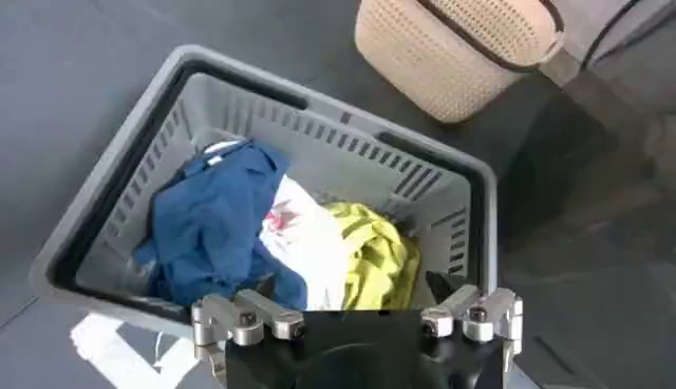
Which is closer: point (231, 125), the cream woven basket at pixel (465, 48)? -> Point (231, 125)
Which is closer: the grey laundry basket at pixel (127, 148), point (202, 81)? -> The grey laundry basket at pixel (127, 148)
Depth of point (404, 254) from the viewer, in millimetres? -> 491 millimetres
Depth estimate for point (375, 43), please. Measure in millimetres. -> 705 millimetres
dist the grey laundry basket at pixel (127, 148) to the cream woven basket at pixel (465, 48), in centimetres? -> 51.1 centimetres
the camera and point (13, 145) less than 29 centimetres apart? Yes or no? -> No
